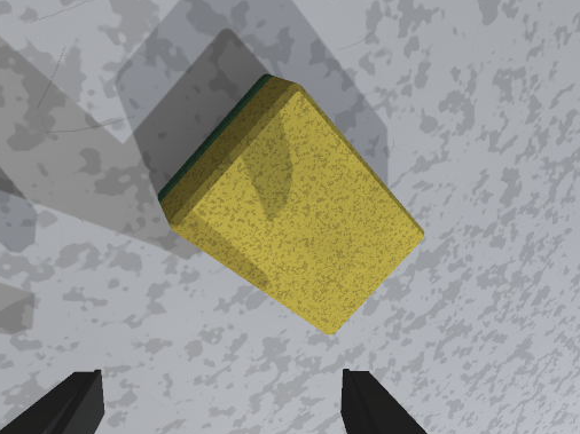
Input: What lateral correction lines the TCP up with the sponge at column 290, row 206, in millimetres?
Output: 23 millimetres to the right
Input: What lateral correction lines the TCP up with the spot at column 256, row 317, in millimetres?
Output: 11 millimetres to the right
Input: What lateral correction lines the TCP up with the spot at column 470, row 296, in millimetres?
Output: 137 millimetres to the right
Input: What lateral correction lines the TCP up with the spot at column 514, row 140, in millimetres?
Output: 138 millimetres to the right
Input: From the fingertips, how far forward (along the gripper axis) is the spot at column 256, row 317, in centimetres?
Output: 5.3 centimetres
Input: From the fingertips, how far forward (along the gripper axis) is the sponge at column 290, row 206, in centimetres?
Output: 1.6 centimetres
